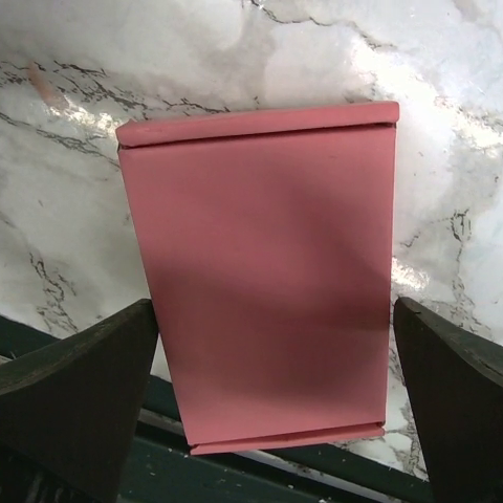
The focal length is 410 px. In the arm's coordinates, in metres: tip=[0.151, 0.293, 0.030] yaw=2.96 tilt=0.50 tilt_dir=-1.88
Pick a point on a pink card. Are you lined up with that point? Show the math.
Pink card: at (261, 210)
Where the gripper would land: (274, 308)
Error right in the image ~ -0.003 m
Error up in the image ~ 0.039 m
Image right, in the arm's axes = (cos(yaw), sin(yaw)) = (cos(2.96), sin(2.96)) = (-0.984, 0.181)
Image up, in the arm's axes = (-sin(yaw), cos(yaw)) = (-0.181, -0.984)
Move = error right * image right + error up * image up = -0.003 * (-0.984, 0.181) + 0.039 * (-0.181, -0.984) = (-0.004, -0.039) m
Goal = tip + move = (0.151, 0.293) + (-0.004, -0.039) = (0.147, 0.254) m
Distance to move = sqrt((-0.004)**2 + (-0.039)**2) = 0.039 m
Lined up (within 0.02 m)? 0.039 >= 0.02, so no
